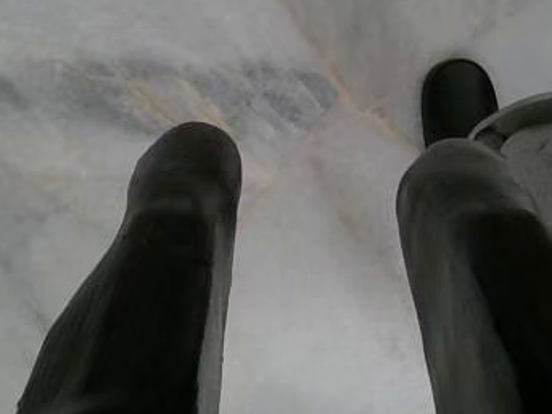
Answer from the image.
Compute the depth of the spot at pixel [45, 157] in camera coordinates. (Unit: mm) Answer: 657 mm
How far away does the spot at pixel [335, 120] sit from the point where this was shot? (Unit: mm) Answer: 627 mm
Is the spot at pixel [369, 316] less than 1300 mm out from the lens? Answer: yes
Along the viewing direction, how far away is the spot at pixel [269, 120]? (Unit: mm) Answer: 631 mm
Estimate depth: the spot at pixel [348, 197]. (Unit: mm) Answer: 644 mm
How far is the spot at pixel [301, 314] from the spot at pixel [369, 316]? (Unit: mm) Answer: 68 mm
